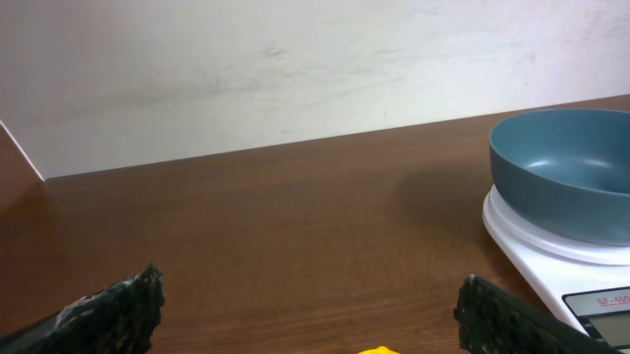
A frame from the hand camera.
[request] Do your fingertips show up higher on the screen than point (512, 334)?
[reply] Yes.
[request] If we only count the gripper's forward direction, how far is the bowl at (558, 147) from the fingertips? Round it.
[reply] 0.26 meters more.
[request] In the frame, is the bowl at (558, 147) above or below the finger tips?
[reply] In the frame, the bowl at (558, 147) is above the finger tips.
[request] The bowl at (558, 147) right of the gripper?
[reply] yes
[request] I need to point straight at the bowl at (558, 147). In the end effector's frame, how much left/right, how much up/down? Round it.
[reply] The gripper should go 0.27 meters to the right and 0.05 meters down.
